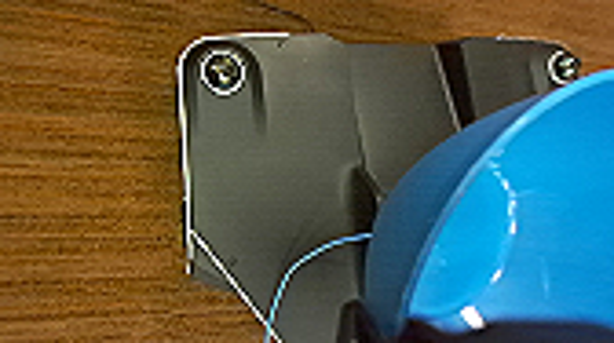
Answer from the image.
Question: How far is the point at (195, 118) from the point at (107, 93)? (in centimetres) Digits only.
Answer: 16.7

Question: Compute the depth of the point at (436, 63) in camera coordinates. (in centimetres) Digits only.
Answer: 56.0

Question: If I'm looking through this camera, how far away is the point at (283, 118)? (in centimetres) Digits only.
Answer: 43.9

Question: Which is nearer to us in this shot, the point at (462, 147) or the point at (195, 118)?
Answer: point at (462, 147)

Question: If I'm looking through this camera, how far away is the point at (476, 271)? (in centimetres) Digits only.
Answer: 17.3

Question: For this image, determine the depth of the point at (506, 228). (in centimetres) Digits only.
Answer: 17.6

Question: Determine whether the point at (107, 93) is positioned at a distance of less than 70 centimeters from the camera.
Answer: yes

